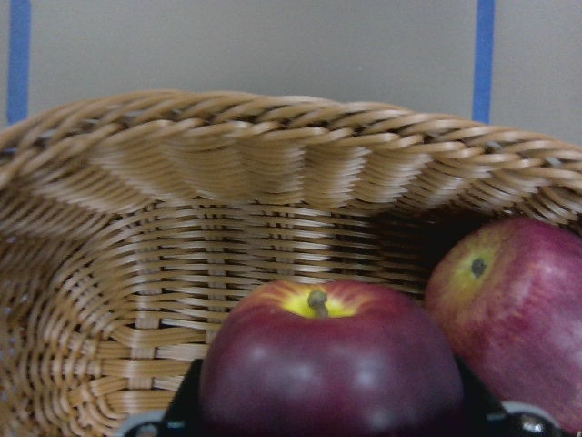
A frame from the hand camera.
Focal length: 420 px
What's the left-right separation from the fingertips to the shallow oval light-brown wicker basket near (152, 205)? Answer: Left by 76mm.
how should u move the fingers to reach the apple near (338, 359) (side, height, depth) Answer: Right by 3mm / up by 17mm / back by 28mm.
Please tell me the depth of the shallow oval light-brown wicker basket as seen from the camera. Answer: 193mm.
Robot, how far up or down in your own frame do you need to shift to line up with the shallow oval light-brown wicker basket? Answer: Up by 60mm.
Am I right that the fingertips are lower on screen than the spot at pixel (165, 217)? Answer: Yes.
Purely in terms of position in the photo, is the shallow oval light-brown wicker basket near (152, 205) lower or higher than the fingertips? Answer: Higher.
